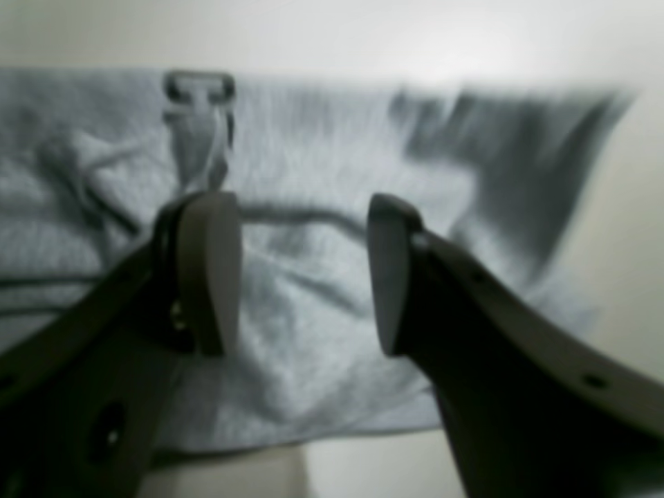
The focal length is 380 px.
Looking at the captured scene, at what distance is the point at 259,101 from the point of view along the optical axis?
0.20m

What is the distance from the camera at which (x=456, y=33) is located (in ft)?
0.77

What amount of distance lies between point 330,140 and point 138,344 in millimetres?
165

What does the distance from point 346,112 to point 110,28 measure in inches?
5.09

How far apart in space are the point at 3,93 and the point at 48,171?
43 mm

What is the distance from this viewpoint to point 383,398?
22.4cm

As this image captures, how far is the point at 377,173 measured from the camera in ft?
0.72

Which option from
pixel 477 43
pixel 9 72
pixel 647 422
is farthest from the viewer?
pixel 477 43

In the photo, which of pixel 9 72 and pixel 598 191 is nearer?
pixel 9 72

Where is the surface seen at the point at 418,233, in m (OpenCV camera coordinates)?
(0.020, -0.004, 0.089)

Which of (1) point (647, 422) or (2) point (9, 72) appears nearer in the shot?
(1) point (647, 422)

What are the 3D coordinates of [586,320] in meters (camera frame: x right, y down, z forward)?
(0.168, 0.047, 0.263)

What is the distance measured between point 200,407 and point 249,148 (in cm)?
13.8

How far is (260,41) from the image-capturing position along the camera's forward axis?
204 millimetres

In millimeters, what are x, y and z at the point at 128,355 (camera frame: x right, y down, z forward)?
(-40, 21, 72)

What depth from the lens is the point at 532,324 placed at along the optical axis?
67 mm

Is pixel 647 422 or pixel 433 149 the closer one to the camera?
pixel 647 422

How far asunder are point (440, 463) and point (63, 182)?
0.866ft

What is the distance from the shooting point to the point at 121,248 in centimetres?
18.1

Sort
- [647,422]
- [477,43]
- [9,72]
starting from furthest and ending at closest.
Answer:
[477,43] > [9,72] > [647,422]

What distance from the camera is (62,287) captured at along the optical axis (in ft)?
0.58

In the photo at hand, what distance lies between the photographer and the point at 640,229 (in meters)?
0.27

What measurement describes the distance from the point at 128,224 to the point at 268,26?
0.429 ft
